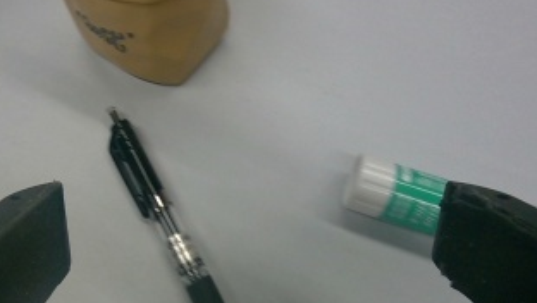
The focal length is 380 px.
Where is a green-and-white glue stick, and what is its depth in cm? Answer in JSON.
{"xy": [391, 190], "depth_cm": 14.8}
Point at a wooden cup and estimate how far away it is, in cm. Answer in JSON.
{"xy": [145, 16], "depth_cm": 15.6}
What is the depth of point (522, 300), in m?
0.069
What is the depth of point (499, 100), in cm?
19.1
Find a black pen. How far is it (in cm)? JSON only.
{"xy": [172, 233], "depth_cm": 16.1}
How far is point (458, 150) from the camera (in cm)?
18.0
